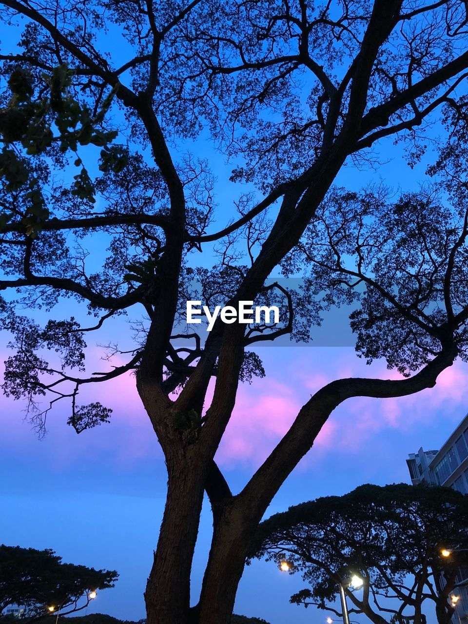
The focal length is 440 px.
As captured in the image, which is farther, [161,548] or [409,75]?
[409,75]

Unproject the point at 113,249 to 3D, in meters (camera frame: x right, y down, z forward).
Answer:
(-2.46, -1.28, 9.05)

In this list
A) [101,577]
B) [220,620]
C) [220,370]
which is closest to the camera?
[220,620]

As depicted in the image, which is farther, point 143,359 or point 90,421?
point 90,421

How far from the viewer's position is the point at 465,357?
877cm

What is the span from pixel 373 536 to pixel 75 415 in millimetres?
11565

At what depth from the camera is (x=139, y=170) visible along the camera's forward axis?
8.51m

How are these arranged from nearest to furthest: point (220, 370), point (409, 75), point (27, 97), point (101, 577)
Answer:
point (27, 97) < point (220, 370) < point (409, 75) < point (101, 577)

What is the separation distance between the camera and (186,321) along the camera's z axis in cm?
935

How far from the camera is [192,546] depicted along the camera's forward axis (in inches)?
156

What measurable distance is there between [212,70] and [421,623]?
16.8 metres

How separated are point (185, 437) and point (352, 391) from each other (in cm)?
189

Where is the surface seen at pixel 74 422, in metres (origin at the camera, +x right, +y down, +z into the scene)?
(-2.89, 2.00, 8.02)

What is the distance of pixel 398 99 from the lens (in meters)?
4.63

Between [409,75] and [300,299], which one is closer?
[409,75]

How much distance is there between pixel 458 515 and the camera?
1393 centimetres

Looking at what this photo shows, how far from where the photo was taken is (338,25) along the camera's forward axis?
7.43 m

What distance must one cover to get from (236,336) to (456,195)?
19.6 feet

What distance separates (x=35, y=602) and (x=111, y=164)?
1973 cm

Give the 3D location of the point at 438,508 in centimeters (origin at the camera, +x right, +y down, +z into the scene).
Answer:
(649, 624, 1402)

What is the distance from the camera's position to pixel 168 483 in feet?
14.1

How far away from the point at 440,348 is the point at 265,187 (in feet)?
16.4

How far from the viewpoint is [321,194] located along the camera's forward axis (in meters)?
4.48
